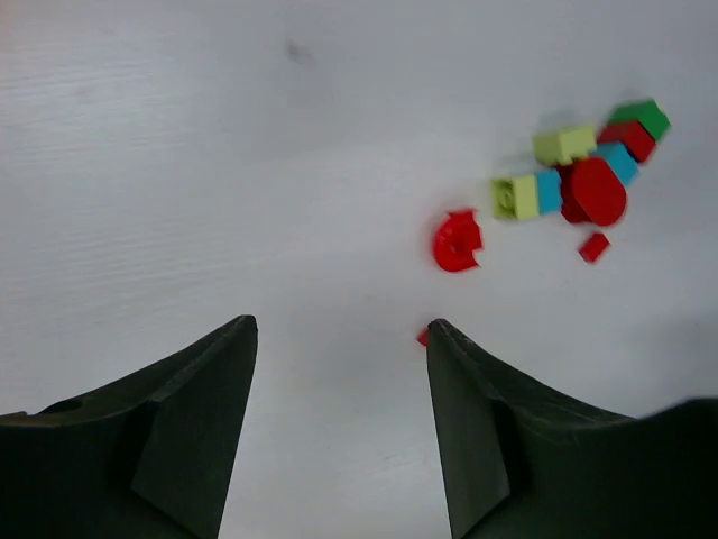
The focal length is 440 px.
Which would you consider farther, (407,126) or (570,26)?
(570,26)

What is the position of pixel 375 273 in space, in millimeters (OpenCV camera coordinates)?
(15, -2, 332)

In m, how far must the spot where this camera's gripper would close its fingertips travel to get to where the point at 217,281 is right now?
0.175

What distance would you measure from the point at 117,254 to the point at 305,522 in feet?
0.830

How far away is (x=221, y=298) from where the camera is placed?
303 mm

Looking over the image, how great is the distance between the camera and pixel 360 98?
306 mm

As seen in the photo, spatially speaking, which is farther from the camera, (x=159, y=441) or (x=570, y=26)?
(x=570, y=26)

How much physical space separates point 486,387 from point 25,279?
0.957ft

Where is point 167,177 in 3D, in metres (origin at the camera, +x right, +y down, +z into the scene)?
(-0.120, -0.063, 0.280)

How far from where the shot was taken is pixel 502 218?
13.72 inches

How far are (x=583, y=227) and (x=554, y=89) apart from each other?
0.390 feet

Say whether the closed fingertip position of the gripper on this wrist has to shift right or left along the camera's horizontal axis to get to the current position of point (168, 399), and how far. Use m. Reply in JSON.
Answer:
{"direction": "left", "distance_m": 0.030}

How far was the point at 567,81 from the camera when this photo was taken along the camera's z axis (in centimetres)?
35.1

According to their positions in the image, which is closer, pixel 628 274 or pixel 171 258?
pixel 171 258

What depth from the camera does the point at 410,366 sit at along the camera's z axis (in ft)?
1.164

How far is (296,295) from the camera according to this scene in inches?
12.51

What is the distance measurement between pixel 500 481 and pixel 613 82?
1.313 ft

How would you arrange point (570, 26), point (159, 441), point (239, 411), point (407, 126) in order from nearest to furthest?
point (159, 441) → point (239, 411) → point (407, 126) → point (570, 26)

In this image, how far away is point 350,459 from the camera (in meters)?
0.355

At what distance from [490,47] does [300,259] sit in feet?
0.702

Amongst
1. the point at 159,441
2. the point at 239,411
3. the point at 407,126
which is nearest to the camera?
the point at 159,441

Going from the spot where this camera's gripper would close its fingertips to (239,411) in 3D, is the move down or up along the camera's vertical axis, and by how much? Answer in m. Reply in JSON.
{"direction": "down", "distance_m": 0.024}

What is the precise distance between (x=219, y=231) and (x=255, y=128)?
0.073m

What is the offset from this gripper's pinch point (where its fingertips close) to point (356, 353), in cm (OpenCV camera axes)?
(0.7, 4.2, 19.0)

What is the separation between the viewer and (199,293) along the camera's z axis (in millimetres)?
298

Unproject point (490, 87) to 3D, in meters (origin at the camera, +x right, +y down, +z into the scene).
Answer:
(0.104, -0.145, 0.333)

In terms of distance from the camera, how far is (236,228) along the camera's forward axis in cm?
29.7
